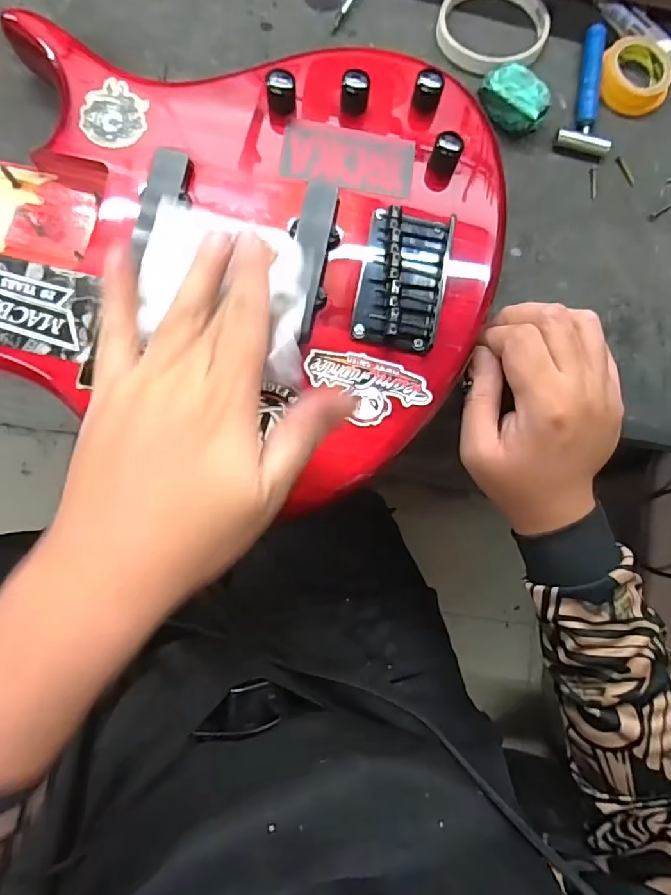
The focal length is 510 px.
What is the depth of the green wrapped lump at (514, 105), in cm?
37.3
